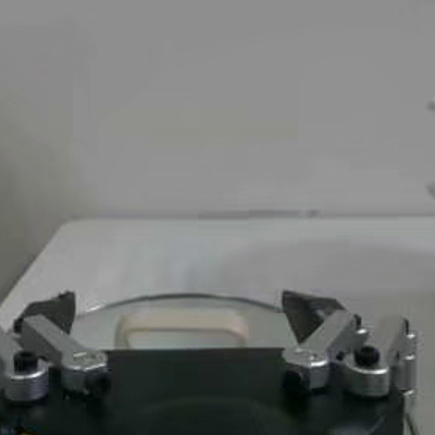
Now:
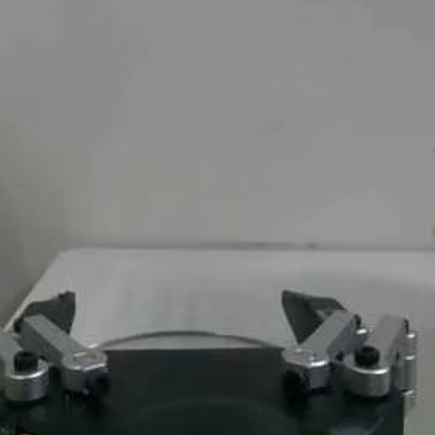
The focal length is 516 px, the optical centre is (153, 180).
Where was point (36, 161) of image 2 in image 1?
[38, 135]
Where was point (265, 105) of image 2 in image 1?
[265, 75]
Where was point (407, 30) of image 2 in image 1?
out of view
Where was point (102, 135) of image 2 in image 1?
[103, 108]
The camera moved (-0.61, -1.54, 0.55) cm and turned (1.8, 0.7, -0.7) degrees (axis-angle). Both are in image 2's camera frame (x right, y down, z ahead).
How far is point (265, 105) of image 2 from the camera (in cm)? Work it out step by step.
In image 1: (265, 75)
Lens distortion: small
With the camera's turn undone = (265, 75) rotated by (-1.8, -0.7, 0.7) degrees = (259, 93)
Parallax in y = 93 - 105 = -12 px
Pixels from centre = 93 - 180 = -87 px
Depth = (focal length · move down - pixels from centre · move ahead) / parallax = (516 · (-1.54) - (-87) · 0.55) / (-12) = (-794.64 - (-47.85)) / (-12) = -746.79 / (-12) = 62.2 cm
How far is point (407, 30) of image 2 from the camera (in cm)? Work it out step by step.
In image 1: out of view, so can't triangulate
Estimated depth ≈ 58.5 cm
